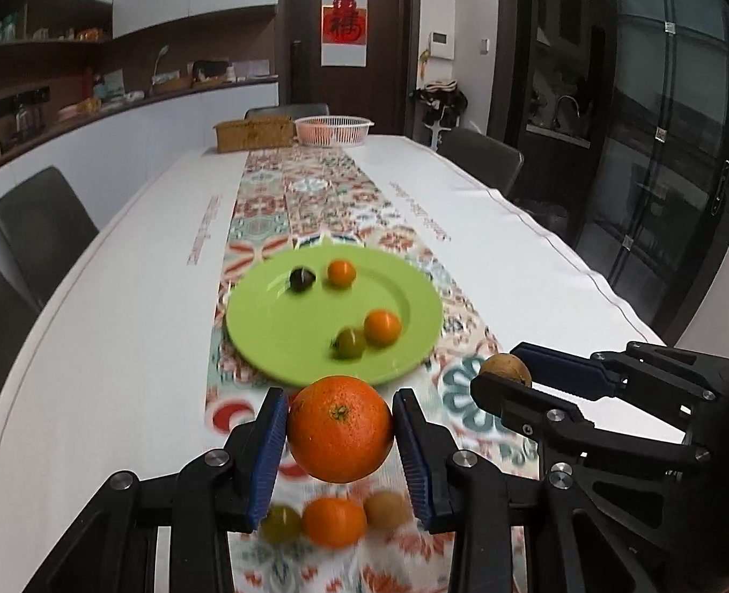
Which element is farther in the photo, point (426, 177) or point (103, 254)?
point (426, 177)

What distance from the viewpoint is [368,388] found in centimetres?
11.6

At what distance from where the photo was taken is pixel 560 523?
0.166ft

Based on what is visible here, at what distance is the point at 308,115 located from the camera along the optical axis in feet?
3.93

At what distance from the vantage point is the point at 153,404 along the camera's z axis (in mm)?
235

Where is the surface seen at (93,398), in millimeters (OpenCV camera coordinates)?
(-259, 95, 226)

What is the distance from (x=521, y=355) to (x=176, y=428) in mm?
254

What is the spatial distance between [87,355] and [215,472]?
334 millimetres

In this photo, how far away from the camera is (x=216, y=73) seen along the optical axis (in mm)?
1567

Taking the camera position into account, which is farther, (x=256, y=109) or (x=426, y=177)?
(x=256, y=109)

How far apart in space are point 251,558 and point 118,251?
513 mm

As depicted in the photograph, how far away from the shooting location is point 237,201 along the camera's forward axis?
590 millimetres

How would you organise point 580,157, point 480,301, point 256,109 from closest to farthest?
point 480,301 < point 256,109 < point 580,157

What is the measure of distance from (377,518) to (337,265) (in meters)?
0.26

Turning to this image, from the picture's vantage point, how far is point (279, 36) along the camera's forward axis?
160.1 cm

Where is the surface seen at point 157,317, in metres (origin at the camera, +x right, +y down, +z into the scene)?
(-0.235, 0.021, 0.323)

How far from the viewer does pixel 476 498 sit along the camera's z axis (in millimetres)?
62

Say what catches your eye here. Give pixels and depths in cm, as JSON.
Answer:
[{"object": "bench", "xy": [92, 356], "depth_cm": 26.5}]
